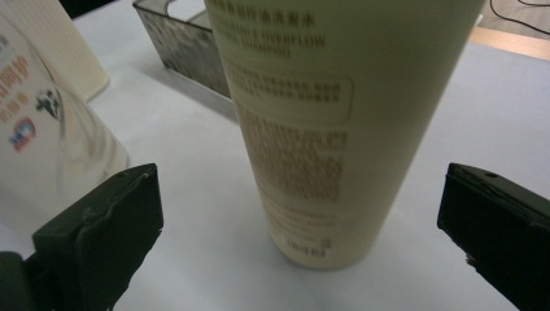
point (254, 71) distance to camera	2.9 in.
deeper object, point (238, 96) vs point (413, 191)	Point (413, 191).
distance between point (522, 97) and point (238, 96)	11.5 in.
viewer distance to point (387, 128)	3.2 in.
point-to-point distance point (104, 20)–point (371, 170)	20.7 in.
